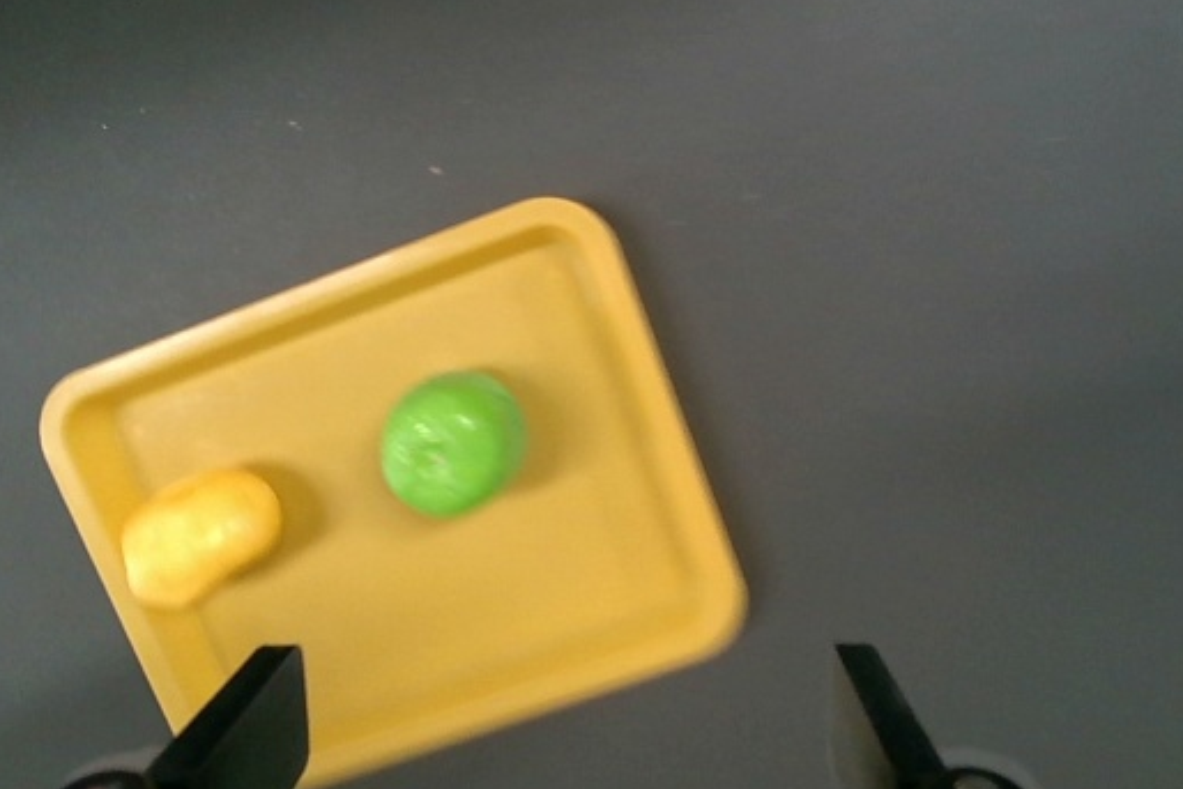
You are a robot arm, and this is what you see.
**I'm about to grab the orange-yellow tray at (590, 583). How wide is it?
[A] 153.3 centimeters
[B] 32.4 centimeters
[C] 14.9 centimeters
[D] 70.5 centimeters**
[B]

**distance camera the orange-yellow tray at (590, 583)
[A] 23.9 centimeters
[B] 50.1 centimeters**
[B]

